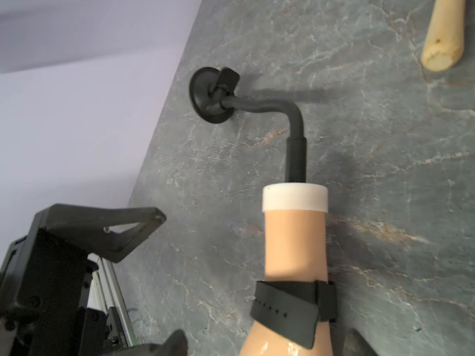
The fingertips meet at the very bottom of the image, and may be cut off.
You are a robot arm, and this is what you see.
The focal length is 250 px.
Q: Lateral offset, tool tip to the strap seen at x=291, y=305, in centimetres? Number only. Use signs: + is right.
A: 1.5
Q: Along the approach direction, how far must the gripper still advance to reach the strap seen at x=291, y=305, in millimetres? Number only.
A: 37
